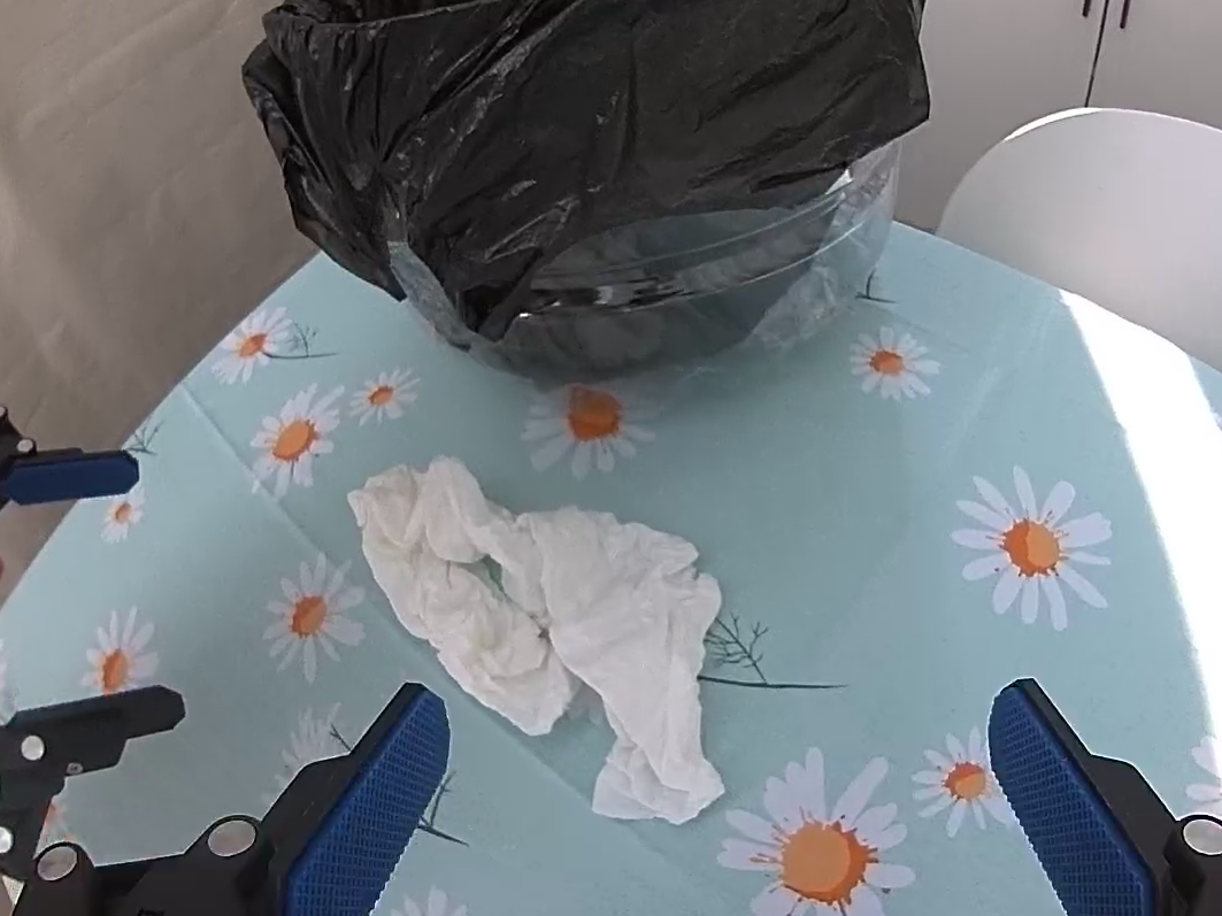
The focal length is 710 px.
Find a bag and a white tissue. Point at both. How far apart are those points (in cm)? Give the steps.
Bag: at (568, 66), depth ≈ 14.5 cm
White tissue: at (599, 600), depth ≈ 23.4 cm
Offset in the image plane ≈ 13.8 cm
Depth offset = 23.4 - 14.5 = 8.9 cm
Distance = √(offset in the image plane² + depth offset²) = √(13.8² + 8.9²) = 16.4 cm
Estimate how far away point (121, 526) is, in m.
0.30
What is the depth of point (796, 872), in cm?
19.4
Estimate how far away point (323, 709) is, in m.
0.23
